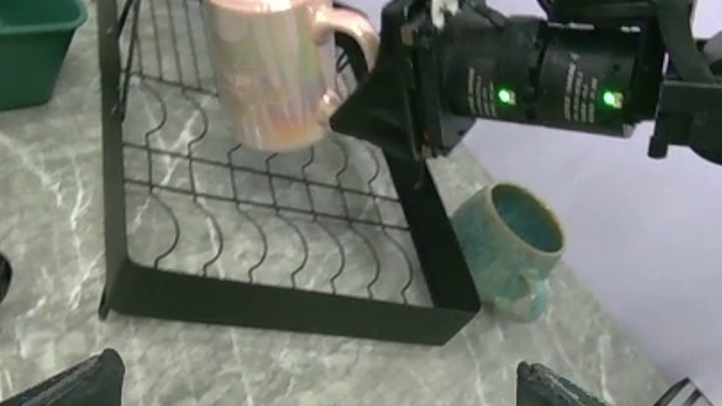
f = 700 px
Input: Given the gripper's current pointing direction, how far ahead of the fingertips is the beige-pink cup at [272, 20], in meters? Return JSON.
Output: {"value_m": 0.325}
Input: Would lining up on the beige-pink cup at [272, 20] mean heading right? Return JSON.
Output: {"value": false}
